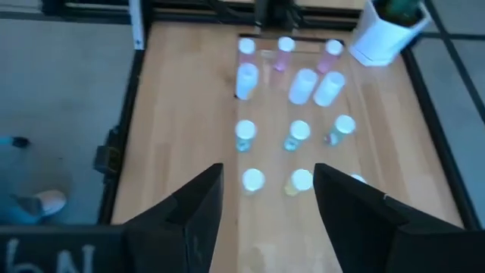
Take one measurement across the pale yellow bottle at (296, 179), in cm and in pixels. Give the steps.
Physical span ≈ 2.7 cm
Edges: (293, 171), (302, 191)
Apparent span = √((302 - 293)² + (191 - 171)²) = 22 px
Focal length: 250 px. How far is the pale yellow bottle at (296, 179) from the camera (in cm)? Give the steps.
Depth = focal length × physical span / apparent span = 250 × 2.7 / 22 = 30.7 cm
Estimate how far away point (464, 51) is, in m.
1.88
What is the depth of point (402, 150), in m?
0.57
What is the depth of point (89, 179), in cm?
129.1
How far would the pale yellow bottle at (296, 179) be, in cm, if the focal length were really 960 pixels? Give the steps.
Depth = focal length × physical span / apparent span = 960 × 2.7 / 22 = 117.8 cm
